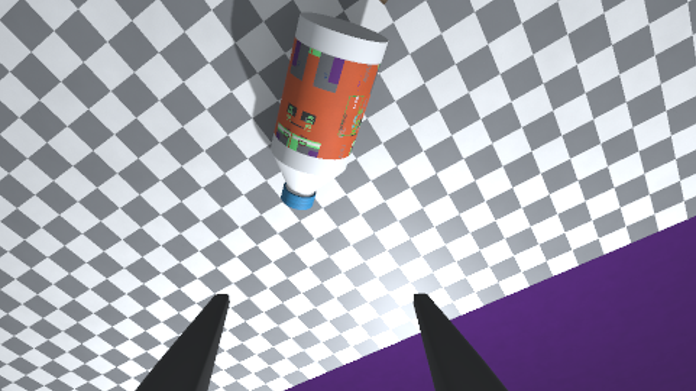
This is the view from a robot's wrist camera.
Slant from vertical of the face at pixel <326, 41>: 68°
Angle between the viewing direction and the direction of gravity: 31°
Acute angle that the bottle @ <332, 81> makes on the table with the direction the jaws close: 75°
